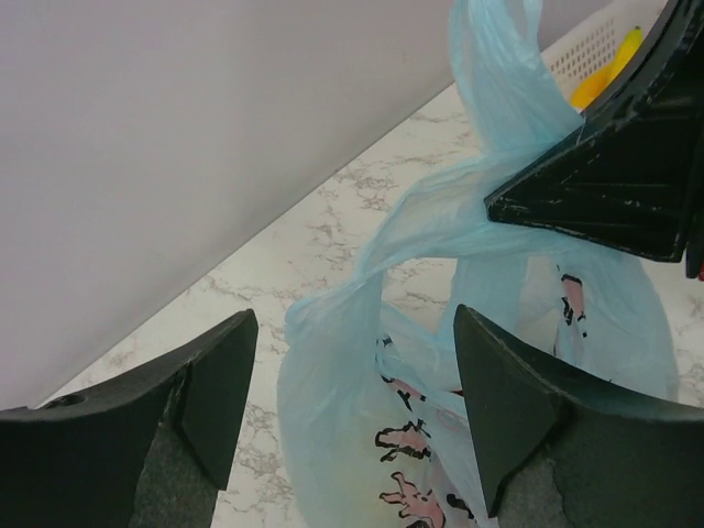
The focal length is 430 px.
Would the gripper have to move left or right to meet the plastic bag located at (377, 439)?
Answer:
right
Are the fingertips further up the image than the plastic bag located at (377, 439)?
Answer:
yes
